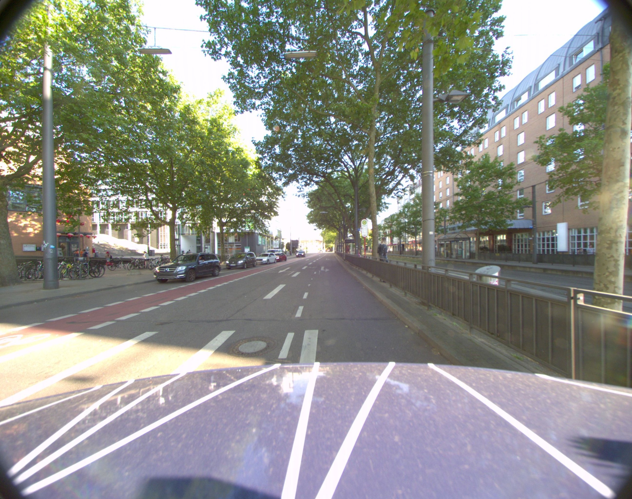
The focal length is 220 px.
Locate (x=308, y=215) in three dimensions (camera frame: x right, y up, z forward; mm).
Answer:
(-1792, 7266, 44933)

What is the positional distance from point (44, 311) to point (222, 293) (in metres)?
5.12

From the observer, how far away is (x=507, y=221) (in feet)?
71.8

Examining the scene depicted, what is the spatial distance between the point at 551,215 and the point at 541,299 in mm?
38889

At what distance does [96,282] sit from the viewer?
481 inches

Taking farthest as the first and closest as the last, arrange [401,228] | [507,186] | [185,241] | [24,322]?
[185,241] > [401,228] > [507,186] > [24,322]

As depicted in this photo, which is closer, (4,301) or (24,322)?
(24,322)

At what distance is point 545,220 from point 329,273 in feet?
109

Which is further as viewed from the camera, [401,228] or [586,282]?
[401,228]

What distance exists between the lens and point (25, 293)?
9156mm

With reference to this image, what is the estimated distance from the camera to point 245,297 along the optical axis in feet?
27.4

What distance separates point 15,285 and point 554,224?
4850 cm

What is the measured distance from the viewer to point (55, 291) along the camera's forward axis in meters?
9.34

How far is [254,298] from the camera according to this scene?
793cm

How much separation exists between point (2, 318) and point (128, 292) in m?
3.66

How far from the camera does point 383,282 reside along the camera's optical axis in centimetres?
857

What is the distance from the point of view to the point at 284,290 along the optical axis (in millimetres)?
9338

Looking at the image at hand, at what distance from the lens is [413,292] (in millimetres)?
5685

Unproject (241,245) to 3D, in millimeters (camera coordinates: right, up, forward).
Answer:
(-22444, 1805, 65356)

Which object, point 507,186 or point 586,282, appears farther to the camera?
point 507,186

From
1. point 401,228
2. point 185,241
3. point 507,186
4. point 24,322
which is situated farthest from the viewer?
point 185,241

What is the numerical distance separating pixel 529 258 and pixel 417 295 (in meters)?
20.0

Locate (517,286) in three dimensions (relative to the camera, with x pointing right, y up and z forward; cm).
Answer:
(873, -151, 966)
